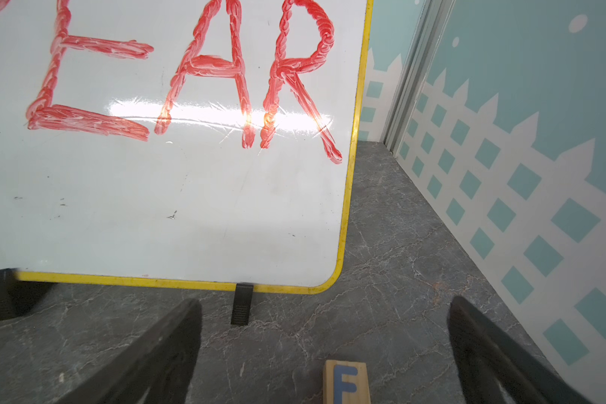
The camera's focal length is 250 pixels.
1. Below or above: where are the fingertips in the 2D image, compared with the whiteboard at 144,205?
The fingertips appear below the whiteboard at 144,205 in the 2D image.
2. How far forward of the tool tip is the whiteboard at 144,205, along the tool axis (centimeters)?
About 10.2 cm.
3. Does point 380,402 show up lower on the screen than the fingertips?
Yes.
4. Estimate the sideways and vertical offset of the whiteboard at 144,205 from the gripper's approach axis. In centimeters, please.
Move the gripper 14.2 cm to the left and 2.0 cm down.
